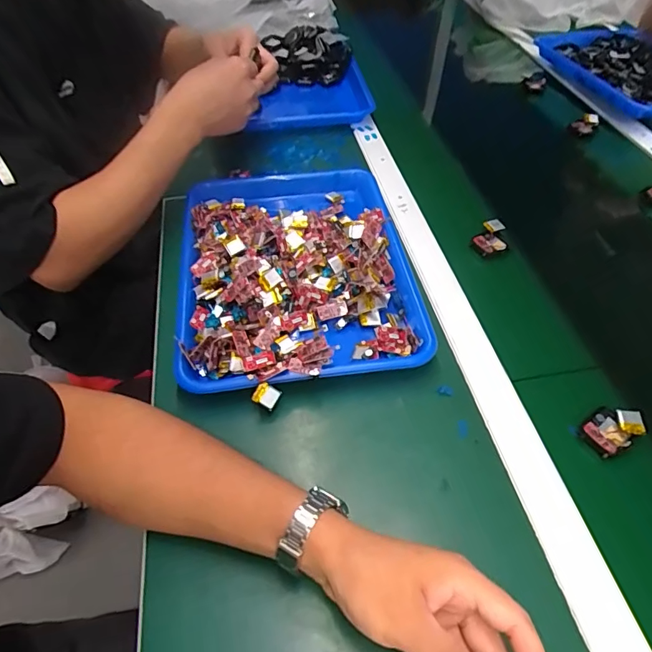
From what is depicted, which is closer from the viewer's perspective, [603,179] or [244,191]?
[244,191]

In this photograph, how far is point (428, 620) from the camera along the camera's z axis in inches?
10.57

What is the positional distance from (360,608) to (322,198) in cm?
48.9

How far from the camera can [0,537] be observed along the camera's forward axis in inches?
36.07

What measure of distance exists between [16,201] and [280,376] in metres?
0.327

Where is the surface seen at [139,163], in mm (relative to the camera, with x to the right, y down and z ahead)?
(-212, -186, 538)

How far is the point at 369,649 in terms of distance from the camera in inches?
12.60

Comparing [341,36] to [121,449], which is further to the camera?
[341,36]

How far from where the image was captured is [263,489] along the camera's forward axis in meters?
0.331

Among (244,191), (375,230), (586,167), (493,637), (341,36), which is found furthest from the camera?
(586,167)

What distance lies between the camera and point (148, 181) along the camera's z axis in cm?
56.2

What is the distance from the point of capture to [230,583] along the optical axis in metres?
0.340

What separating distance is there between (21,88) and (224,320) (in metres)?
0.339

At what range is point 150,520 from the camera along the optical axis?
0.344 meters

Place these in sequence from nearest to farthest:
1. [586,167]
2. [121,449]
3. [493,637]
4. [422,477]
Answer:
[493,637] < [121,449] < [422,477] < [586,167]

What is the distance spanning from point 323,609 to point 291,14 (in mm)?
972

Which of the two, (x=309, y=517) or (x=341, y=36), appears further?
(x=341, y=36)

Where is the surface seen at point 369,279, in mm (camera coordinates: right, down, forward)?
(46, -49, 497)

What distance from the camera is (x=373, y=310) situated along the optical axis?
19.10 inches

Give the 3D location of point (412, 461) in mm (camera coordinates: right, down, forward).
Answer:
(76, 118, 411)

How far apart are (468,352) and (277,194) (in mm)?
323

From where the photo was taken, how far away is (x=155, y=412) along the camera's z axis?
368 mm

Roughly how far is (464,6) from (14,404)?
4.486ft
